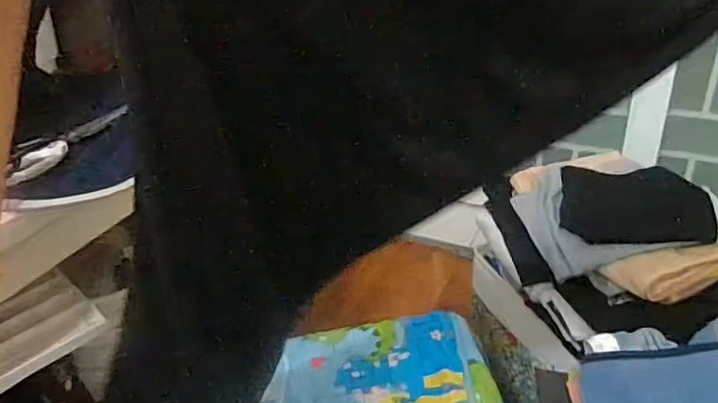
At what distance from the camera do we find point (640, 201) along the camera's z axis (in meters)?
0.934

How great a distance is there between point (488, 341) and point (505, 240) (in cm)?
20.7

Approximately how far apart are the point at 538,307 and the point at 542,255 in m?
0.106

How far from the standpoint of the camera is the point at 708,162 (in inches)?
58.74

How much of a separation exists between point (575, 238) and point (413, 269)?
66.6cm

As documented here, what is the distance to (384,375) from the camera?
0.875m

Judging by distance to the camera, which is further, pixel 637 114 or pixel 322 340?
pixel 637 114

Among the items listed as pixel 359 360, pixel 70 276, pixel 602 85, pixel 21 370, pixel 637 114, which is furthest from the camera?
pixel 637 114

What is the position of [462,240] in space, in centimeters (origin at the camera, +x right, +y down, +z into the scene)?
(29.0, 11.0, 166.0)

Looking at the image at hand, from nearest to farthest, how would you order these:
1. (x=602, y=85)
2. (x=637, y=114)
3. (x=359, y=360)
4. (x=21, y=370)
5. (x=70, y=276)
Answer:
(x=602, y=85) → (x=21, y=370) → (x=70, y=276) → (x=359, y=360) → (x=637, y=114)

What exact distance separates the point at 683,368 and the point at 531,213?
411 mm

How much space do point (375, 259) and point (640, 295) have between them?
794mm

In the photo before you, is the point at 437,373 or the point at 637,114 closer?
the point at 437,373

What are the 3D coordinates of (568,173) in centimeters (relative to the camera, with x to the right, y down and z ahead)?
(36.7, -5.0, 103.6)

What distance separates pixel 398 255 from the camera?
1.575 metres

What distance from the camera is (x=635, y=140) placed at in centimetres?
149.3

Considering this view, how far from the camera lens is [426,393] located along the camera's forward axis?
83.4 centimetres

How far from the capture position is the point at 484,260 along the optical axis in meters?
1.166

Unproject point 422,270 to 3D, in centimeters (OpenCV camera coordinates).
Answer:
(17.1, 18.6, 159.3)

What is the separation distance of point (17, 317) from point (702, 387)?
809 millimetres

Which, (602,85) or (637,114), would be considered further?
(637,114)

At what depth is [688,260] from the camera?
0.851 meters

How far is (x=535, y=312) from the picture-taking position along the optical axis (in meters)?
1.007
